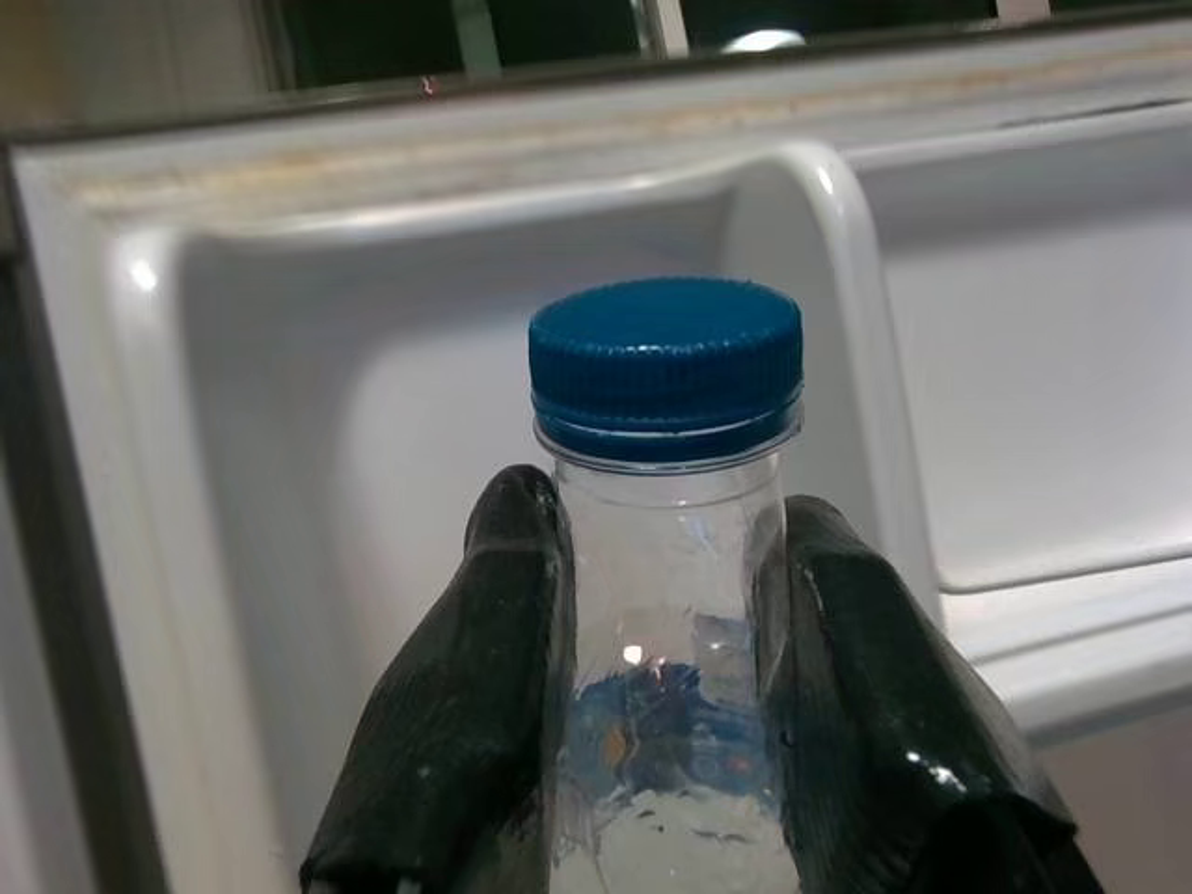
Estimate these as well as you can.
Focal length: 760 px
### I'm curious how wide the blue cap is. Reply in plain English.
Close to 2.7 cm.

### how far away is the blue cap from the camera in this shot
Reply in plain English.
Roughly 6.8 cm.

